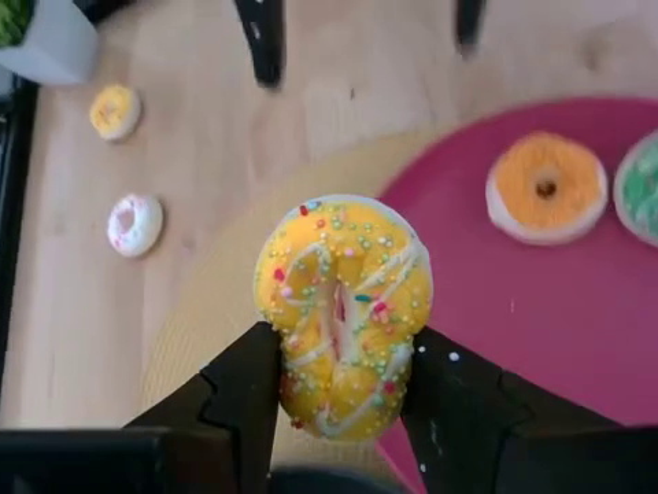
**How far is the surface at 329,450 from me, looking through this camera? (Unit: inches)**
9.2 inches

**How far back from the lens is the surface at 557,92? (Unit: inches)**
9.5 inches

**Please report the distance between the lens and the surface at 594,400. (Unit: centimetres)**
19.4 centimetres

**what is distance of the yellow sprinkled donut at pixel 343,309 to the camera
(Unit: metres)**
0.089 metres

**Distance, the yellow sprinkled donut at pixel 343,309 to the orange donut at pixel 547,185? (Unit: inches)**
6.2 inches

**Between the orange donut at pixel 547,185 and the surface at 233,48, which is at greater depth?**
The surface at 233,48

